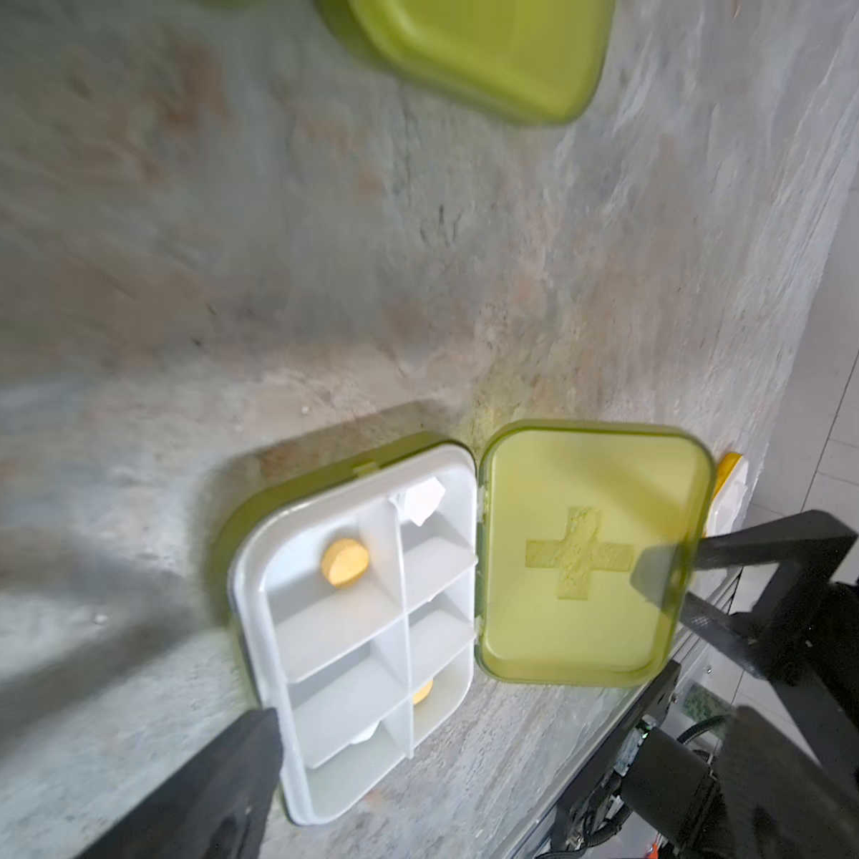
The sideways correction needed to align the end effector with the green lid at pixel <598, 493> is 0.03 meters to the right.
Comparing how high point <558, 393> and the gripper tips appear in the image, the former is higher.
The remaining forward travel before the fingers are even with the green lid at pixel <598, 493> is 0.07 meters.
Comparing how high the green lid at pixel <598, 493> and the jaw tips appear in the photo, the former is higher.
